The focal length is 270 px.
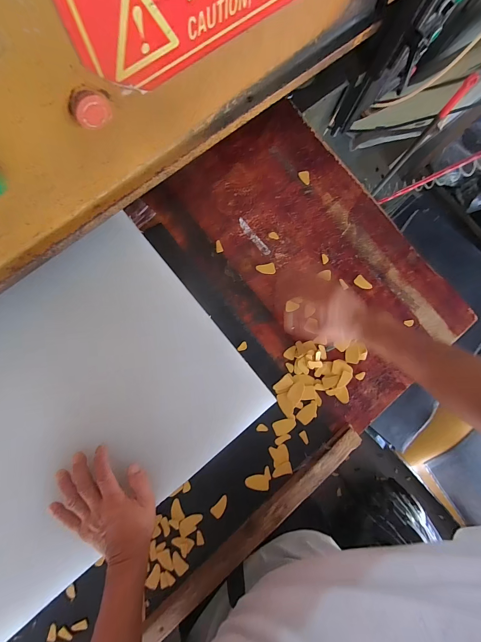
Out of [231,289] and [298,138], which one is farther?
[298,138]

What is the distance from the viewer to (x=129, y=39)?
0.288 metres

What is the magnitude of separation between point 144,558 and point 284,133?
2.648 feet

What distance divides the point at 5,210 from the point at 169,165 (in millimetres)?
242

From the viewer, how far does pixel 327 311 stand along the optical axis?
42.5cm

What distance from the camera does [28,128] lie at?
294 mm

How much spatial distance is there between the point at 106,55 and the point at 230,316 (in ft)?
1.242

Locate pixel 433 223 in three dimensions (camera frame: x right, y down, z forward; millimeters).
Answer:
(986, -497, 1387)

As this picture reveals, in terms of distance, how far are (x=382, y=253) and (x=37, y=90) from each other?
0.588m

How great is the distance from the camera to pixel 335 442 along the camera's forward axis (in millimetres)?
496

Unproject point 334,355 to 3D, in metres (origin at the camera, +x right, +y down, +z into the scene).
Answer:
(0.184, 0.067, 0.531)

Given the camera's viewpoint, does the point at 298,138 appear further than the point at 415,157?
No

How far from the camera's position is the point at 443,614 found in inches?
7.45

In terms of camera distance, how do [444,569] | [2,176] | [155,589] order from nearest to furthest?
[444,569]
[2,176]
[155,589]

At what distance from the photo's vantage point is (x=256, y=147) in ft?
1.894

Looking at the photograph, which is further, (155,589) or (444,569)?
(155,589)

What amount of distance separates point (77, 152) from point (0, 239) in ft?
0.531

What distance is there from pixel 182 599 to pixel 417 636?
1.352ft

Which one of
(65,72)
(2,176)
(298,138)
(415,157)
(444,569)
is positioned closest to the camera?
(444,569)

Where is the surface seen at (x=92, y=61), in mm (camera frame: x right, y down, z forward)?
(-153, -269, 282)

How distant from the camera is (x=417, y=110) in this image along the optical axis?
123.1 cm

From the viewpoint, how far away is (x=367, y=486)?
51.82 inches

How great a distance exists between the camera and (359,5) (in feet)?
1.585
